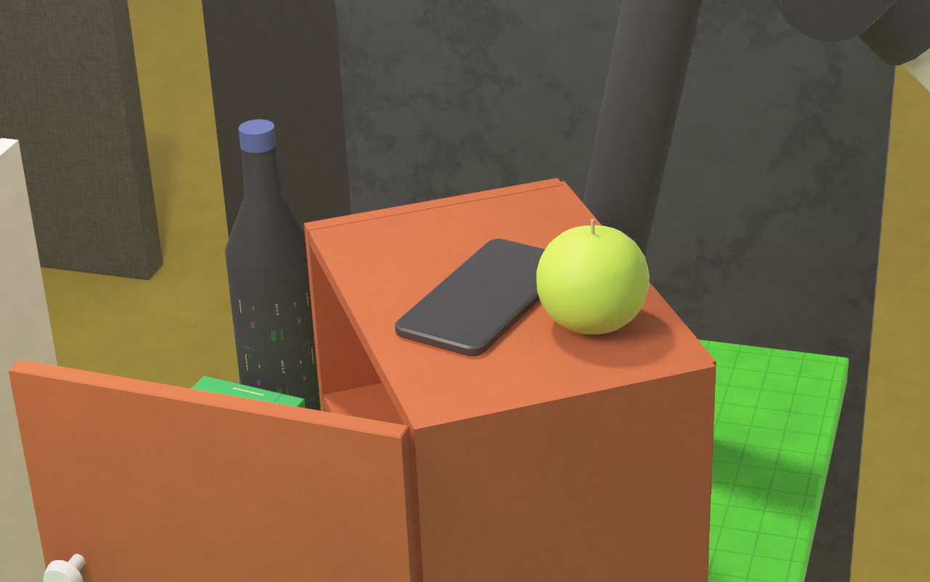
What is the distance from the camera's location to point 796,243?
6.169ft

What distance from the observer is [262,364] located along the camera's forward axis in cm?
160.7

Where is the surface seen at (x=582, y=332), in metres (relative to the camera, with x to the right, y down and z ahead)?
(0.078, 0.028, 1.204)

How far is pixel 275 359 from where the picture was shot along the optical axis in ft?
5.258

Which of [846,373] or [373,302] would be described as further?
[846,373]

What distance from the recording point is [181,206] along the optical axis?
3.728 metres

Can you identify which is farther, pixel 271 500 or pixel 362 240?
pixel 362 240

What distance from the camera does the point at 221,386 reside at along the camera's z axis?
1607mm

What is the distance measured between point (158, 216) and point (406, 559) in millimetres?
2610

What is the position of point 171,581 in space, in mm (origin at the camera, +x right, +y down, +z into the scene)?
(-202, 199, 1252)

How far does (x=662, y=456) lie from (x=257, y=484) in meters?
0.266

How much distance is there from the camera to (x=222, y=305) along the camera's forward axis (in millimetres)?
3372

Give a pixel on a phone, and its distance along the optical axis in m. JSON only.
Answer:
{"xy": [476, 300], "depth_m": 1.246}

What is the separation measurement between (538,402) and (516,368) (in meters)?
0.044

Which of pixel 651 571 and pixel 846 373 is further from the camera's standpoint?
pixel 846 373

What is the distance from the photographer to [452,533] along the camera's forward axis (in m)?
1.175

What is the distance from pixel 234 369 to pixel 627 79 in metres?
1.850

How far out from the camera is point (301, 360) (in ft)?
5.291
